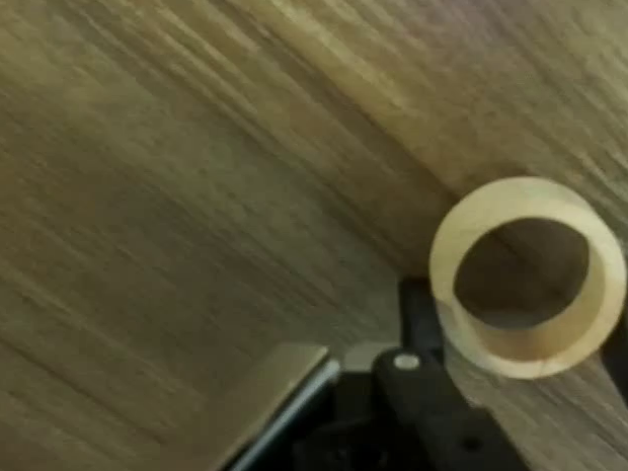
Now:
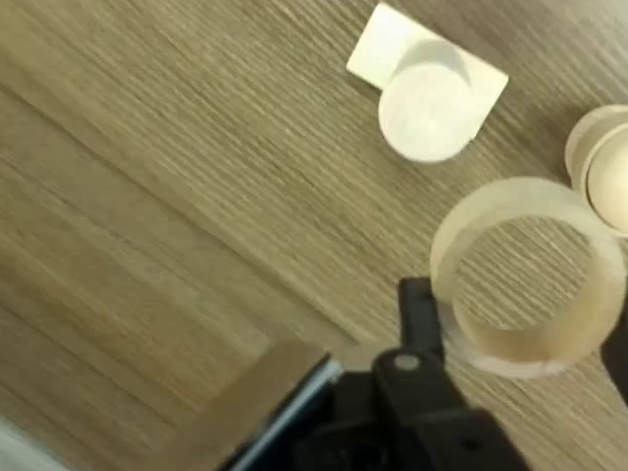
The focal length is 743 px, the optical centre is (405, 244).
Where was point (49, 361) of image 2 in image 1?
out of view
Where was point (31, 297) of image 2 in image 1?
out of view
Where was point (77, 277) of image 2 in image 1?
out of view
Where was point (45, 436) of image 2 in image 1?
out of view
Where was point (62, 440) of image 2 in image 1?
out of view
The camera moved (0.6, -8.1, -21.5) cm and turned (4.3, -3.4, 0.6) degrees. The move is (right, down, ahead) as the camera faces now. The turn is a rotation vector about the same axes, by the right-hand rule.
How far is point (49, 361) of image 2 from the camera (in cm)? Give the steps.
Same point in image 1: out of view, so can't triangulate
Estimated depth ≈ 39.7 cm
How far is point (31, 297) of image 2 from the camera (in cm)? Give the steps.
Same point in image 1: out of view, so can't triangulate
Estimated depth ≈ 38.6 cm
